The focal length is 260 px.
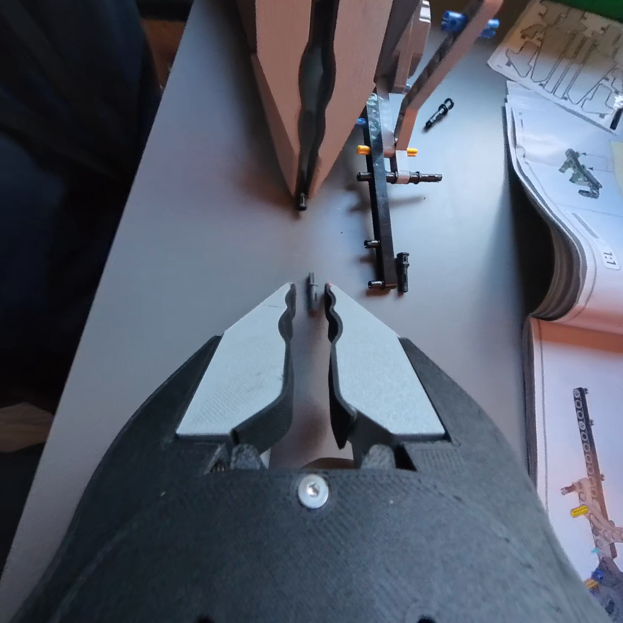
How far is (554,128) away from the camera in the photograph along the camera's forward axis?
191 millimetres

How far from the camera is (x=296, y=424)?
0.459ft

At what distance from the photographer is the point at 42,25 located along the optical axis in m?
0.138

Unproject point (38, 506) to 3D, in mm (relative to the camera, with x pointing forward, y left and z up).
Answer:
(124, 129, -92)

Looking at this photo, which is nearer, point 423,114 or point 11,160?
point 11,160

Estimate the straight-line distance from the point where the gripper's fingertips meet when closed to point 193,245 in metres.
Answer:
0.075

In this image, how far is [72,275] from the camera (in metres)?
0.179

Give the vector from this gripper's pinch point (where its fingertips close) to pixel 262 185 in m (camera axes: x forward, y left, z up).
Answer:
(0.015, 0.031, 0.067)

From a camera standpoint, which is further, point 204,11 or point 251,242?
point 204,11

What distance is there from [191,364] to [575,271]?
18.6 cm

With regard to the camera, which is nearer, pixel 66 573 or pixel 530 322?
pixel 66 573

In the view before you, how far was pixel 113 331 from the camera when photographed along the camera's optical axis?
5.61 inches

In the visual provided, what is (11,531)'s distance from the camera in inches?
7.02

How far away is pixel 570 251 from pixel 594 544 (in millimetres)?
154

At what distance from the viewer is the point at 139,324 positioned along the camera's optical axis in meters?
0.144

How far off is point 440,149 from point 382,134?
57 millimetres

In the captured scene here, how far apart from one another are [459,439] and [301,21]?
173mm

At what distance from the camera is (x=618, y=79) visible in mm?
207

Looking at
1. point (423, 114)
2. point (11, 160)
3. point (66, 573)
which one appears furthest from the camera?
point (423, 114)

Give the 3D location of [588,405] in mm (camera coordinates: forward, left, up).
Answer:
(150, -159, -54)

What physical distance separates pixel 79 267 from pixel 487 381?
0.274 meters

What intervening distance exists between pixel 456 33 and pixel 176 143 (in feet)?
0.523

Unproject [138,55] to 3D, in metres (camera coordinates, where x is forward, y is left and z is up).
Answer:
(0.198, 0.131, 0.193)

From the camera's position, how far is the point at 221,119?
0.175m

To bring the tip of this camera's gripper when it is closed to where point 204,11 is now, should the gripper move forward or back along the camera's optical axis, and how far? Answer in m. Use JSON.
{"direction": "forward", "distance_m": 0.039}

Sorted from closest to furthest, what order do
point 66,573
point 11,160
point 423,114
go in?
point 66,573, point 11,160, point 423,114

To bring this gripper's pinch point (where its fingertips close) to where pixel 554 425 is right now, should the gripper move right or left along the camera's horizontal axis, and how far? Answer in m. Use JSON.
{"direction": "right", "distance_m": 0.137}
